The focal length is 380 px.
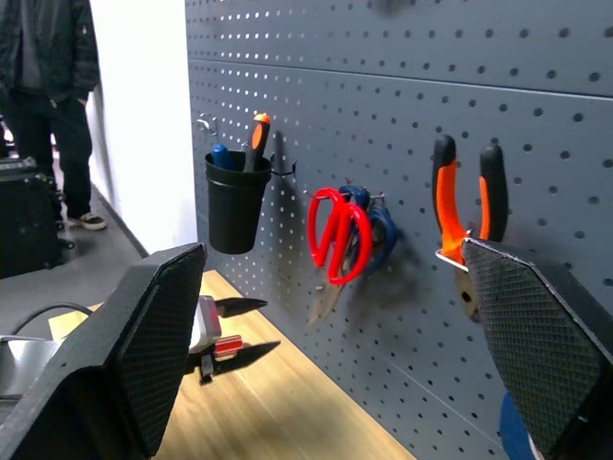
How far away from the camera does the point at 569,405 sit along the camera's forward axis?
0.065m

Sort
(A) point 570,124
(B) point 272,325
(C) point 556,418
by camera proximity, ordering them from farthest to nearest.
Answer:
1. (B) point 272,325
2. (A) point 570,124
3. (C) point 556,418

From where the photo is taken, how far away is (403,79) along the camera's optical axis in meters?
0.329

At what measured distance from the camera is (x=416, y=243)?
0.356 m

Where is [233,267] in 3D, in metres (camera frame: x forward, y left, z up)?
(0.708, 0.127, -0.070)

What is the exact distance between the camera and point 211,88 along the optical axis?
0.607 m

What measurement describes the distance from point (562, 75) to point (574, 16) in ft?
0.111

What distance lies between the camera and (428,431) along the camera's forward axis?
414 mm

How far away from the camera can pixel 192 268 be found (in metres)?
0.093

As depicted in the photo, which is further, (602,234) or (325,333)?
(325,333)

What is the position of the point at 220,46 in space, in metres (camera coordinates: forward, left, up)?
(0.556, 0.119, 0.276)

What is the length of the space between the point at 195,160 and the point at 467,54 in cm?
55.8

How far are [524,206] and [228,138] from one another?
1.478ft

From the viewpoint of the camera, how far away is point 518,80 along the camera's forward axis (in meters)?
0.259

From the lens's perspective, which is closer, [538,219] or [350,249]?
[538,219]

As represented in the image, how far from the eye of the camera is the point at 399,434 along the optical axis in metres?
0.451

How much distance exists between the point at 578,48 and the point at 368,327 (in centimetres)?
32.9

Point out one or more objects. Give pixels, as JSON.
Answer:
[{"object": "person", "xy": [44, 106]}]
